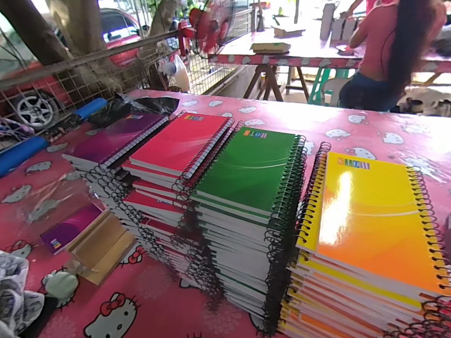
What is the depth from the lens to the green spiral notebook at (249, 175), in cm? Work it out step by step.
Edge pixels: (265, 130), (235, 214)
Physical size parallel to the image plane ≈ 9.9 cm
Size in pixels = √((265 − 235)² + (214 − 130)²) = 89 px
Focal length ≈ 210 px
Distance = focal length × physical size ÷ size in pixels = 210 × 9.9 ÷ 89 = 23.4 cm
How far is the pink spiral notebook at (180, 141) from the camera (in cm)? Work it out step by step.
Edge pixels: (129, 160), (232, 120)
Physical size parallel to the image plane ≈ 14.7 cm
Size in pixels = √((232 − 129)² + (160 − 120)²) = 110 px
Distance = focal length × physical size ÷ size in pixels = 210 × 14.7 ÷ 110 = 28.1 cm
